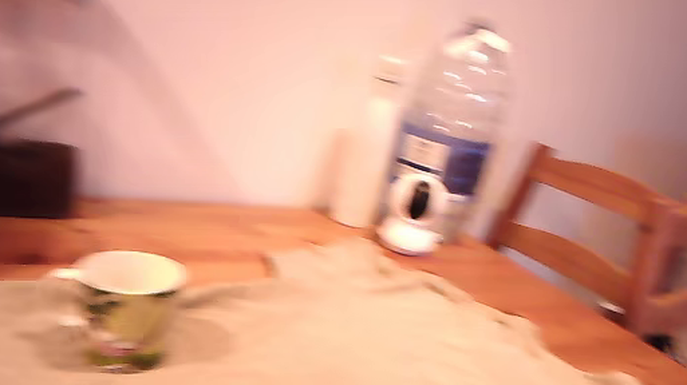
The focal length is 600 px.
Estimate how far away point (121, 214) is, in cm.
82.7
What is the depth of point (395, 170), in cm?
97.2
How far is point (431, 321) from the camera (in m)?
0.709
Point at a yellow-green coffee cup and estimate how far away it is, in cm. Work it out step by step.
Pixel: (137, 321)
Opposite edges: (108, 251), (156, 364)
Span in pixels = √((156 - 108)² + (364 - 251)²) = 123 px
Physical span ≈ 10.8 cm
Distance = focal length · physical span / span in pixels = 600 · 10.8 / 123 = 52.7 cm
